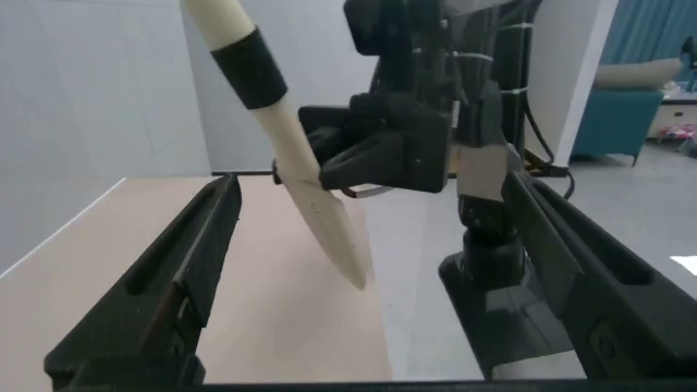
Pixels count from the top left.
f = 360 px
(1) depth from camera for pixel column 157, row 159
(Unit: cm) Reply in plain English.
Solution: Maybe 107.5 centimetres.
(2) Kindly provide the distance between pixel column 157, row 159 and pixel column 154, row 121. (Unit: cm) Reply in plain English.
Solution: They're about 11.5 centimetres apart.
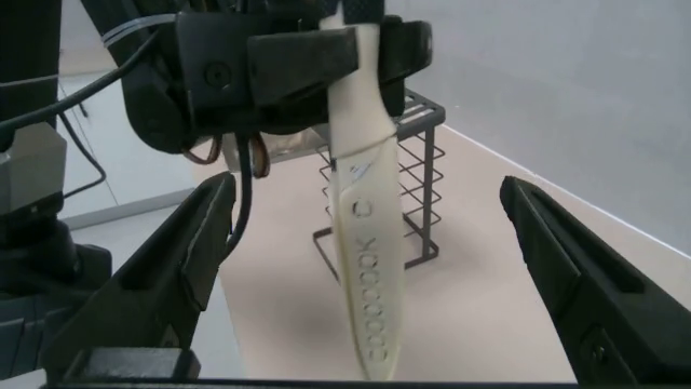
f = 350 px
(3) depth from camera for the blade at column 367, row 259
(Unit: cm) Reply in plain English.
Solution: Maybe 13.0 centimetres.
(4) Kindly provide the distance between the blade at column 367, row 259 and pixel column 371, row 205. (Unit: cm) Reply in plain English.
Solution: They're about 2.1 centimetres apart.
